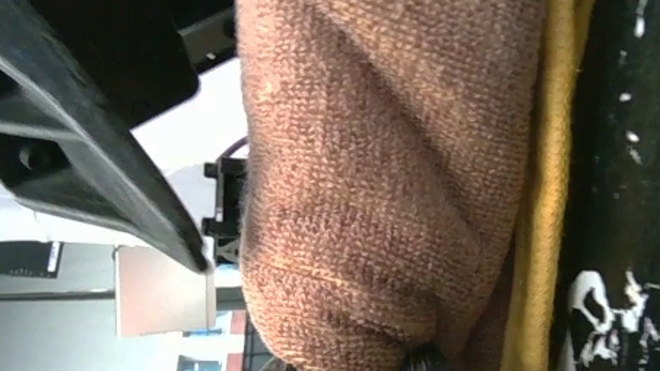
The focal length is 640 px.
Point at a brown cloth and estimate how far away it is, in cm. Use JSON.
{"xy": [393, 9], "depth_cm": 10.6}
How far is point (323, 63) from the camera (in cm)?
11.0
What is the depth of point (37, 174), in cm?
16.2
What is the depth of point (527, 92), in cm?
12.1
